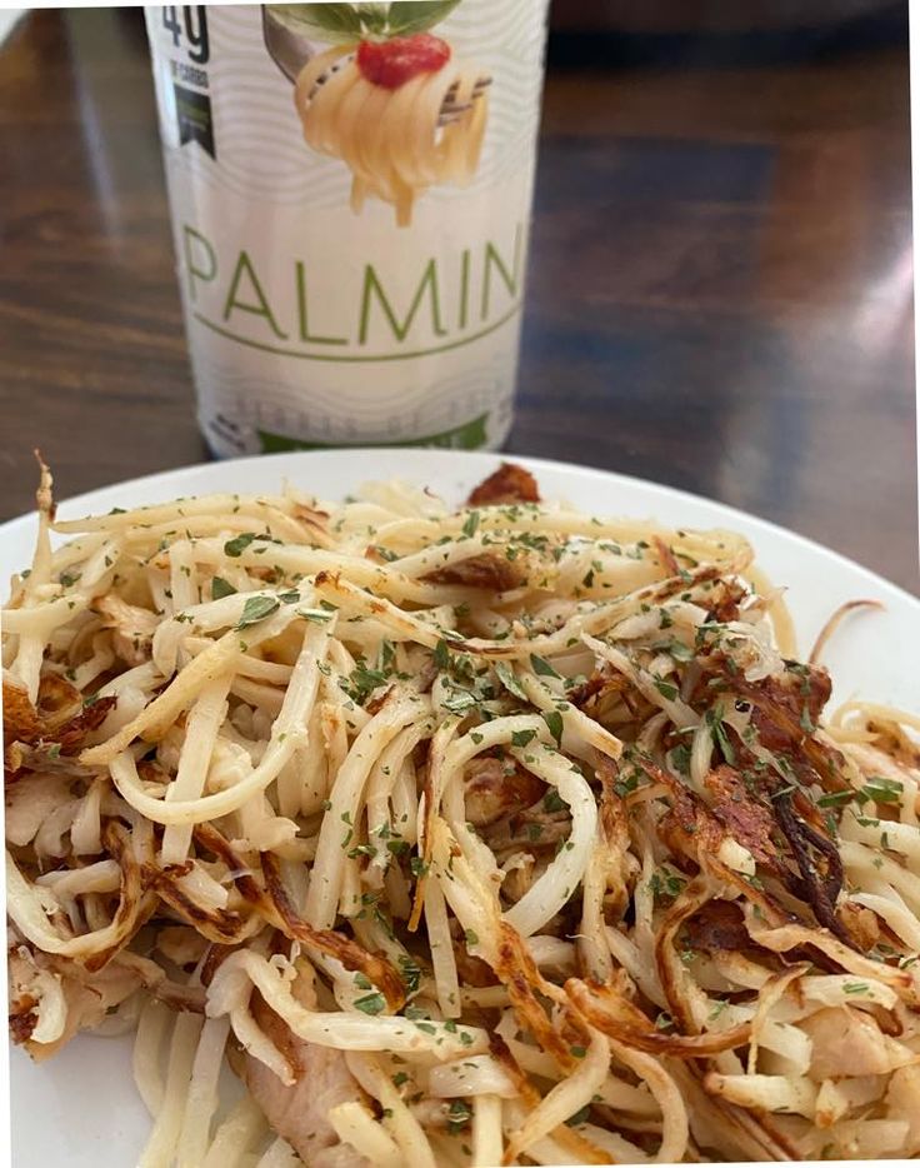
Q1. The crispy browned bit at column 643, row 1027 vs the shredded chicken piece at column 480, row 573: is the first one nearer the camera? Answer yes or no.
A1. yes

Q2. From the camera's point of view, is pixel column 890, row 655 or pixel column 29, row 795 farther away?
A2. pixel column 890, row 655

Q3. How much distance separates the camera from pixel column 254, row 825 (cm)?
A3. approx. 31.0cm

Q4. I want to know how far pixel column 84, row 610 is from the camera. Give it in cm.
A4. approx. 33.8cm

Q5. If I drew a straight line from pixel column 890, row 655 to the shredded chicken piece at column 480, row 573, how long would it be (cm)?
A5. approx. 9.5cm

